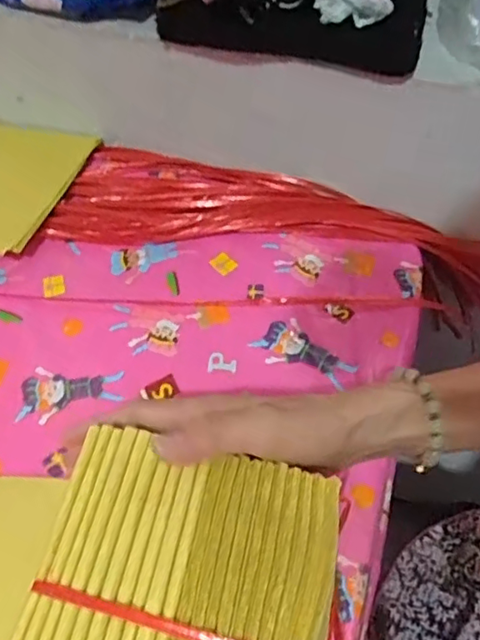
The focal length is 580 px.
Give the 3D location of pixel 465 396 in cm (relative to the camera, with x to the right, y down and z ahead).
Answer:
(12.7, 4.3, 33.2)

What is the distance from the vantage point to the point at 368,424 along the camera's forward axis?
0.315 meters

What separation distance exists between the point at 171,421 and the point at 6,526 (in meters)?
0.162

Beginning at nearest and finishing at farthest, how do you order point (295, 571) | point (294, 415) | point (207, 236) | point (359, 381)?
point (295, 571) → point (294, 415) → point (359, 381) → point (207, 236)

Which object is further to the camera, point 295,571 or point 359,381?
point 359,381

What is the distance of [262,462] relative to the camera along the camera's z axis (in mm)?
283

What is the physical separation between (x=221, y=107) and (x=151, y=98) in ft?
0.223

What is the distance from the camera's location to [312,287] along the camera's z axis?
49.2cm

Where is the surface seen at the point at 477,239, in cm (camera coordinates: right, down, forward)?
(21.7, -7.4, 53.8)

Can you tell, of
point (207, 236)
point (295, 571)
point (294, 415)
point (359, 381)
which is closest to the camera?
point (295, 571)

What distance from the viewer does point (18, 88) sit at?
1.860 feet

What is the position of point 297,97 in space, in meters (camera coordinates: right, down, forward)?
(0.046, -0.180, 0.471)

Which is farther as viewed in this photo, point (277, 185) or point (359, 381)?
point (277, 185)

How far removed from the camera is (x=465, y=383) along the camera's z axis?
1.104ft

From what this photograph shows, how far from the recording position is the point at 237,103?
49.5 centimetres

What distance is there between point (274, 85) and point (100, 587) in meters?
0.383

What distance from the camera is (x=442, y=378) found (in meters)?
0.337

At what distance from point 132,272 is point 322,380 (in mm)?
191

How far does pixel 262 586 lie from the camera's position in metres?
0.257

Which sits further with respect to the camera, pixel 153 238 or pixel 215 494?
pixel 153 238

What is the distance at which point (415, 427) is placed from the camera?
0.324m

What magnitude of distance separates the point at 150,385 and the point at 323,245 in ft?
0.636

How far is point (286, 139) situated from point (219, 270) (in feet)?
0.426
